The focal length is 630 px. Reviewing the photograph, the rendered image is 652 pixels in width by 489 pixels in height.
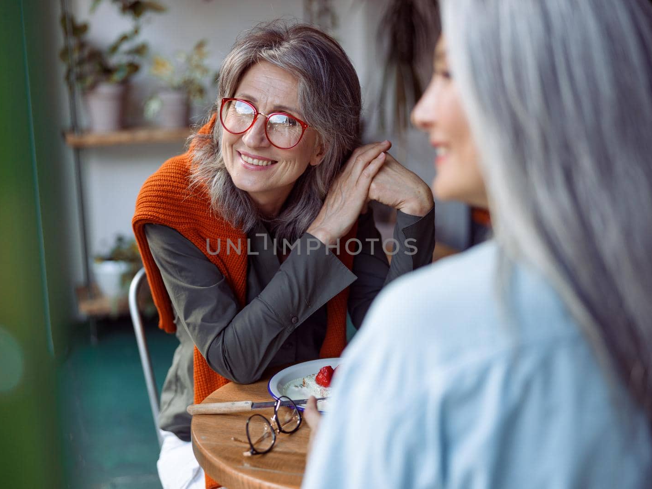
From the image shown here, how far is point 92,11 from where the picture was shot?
3.26 m

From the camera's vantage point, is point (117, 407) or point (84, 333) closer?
point (117, 407)

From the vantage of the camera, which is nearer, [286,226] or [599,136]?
[599,136]

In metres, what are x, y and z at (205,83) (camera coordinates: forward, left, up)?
(3.78, 0.72, 0.96)

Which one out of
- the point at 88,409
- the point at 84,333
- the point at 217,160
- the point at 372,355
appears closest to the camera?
the point at 372,355

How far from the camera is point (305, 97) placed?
4.64 feet

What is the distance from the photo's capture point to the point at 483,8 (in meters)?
0.60

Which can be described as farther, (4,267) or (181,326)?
(181,326)

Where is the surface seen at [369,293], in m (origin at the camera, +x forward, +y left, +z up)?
(1.68, -0.11, -0.13)

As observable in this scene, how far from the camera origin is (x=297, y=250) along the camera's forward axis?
4.54 ft

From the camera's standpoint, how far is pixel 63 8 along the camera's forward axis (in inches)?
130

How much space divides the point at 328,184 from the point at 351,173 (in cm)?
7

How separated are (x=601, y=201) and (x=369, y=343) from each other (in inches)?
9.7

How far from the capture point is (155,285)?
151 centimetres

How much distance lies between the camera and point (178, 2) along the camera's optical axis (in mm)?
3792

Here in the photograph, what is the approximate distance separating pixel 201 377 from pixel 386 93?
2.70 metres

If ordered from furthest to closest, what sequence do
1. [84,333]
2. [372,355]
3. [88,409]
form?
[84,333], [88,409], [372,355]

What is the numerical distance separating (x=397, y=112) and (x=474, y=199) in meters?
3.05

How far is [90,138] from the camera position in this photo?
3498mm

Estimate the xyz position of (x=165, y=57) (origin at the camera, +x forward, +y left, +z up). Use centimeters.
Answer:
(376, 96, 111)

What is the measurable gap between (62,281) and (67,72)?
289 centimetres

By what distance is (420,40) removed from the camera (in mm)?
3702

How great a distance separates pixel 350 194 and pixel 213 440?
2.22 feet
